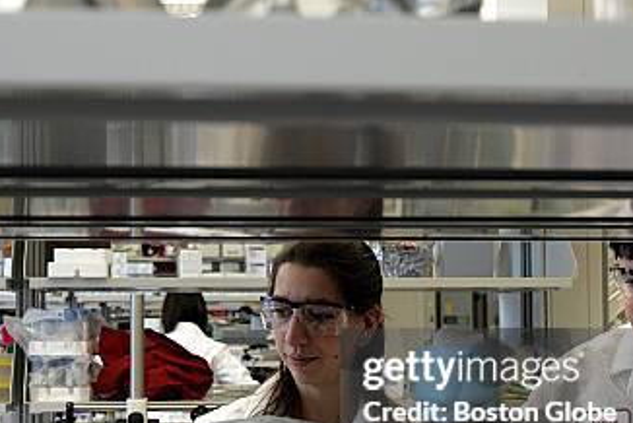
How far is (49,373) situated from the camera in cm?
345

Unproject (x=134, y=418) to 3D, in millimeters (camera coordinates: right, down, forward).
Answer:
(-545, 622, 3442)

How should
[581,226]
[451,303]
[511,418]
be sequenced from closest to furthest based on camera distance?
[511,418] < [581,226] < [451,303]

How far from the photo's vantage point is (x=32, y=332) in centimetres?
334

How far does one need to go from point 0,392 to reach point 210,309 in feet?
6.70

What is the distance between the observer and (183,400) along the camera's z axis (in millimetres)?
3914

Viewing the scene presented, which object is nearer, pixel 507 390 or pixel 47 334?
pixel 507 390

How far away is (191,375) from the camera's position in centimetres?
403

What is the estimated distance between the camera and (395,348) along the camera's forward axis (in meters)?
0.84

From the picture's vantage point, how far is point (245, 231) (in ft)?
3.43

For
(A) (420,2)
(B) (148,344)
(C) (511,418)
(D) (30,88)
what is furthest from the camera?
(B) (148,344)

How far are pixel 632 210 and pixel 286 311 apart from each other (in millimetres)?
635

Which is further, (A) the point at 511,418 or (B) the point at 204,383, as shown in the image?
(B) the point at 204,383

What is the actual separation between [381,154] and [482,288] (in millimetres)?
1807

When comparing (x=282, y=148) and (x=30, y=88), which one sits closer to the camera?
(x=30, y=88)

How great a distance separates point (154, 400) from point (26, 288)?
0.68m

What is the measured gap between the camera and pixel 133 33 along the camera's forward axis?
0.39 m

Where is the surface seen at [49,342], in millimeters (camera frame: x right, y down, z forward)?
(-790, 388, 3382)

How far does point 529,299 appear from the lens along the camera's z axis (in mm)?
2611

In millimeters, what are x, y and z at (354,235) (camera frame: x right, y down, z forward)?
(34, 22, 1065)

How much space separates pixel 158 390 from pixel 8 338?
0.59 meters

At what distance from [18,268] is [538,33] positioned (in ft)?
10.2

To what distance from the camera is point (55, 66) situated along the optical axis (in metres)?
0.39
